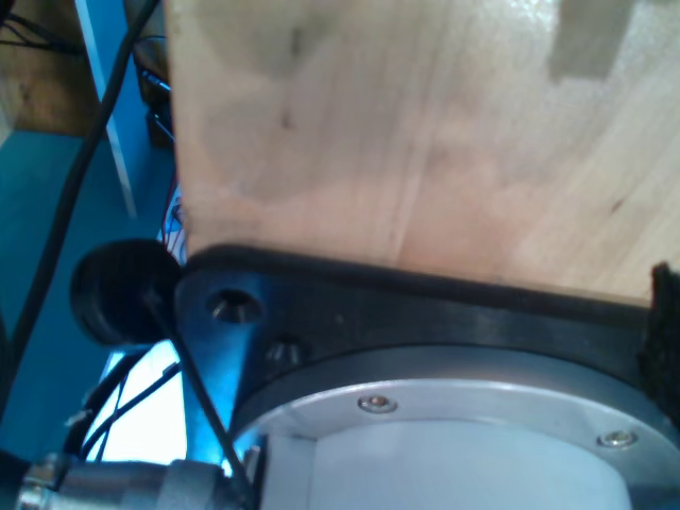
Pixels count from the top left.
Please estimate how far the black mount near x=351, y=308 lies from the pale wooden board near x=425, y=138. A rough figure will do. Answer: 4cm
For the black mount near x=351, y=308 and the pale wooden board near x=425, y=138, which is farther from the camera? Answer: the black mount
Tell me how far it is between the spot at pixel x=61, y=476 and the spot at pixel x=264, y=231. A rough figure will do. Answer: 7cm
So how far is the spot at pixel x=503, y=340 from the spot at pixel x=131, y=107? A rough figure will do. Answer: 103cm
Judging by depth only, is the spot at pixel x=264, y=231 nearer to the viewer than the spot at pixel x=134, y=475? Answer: yes
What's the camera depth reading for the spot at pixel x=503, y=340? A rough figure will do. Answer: 13cm
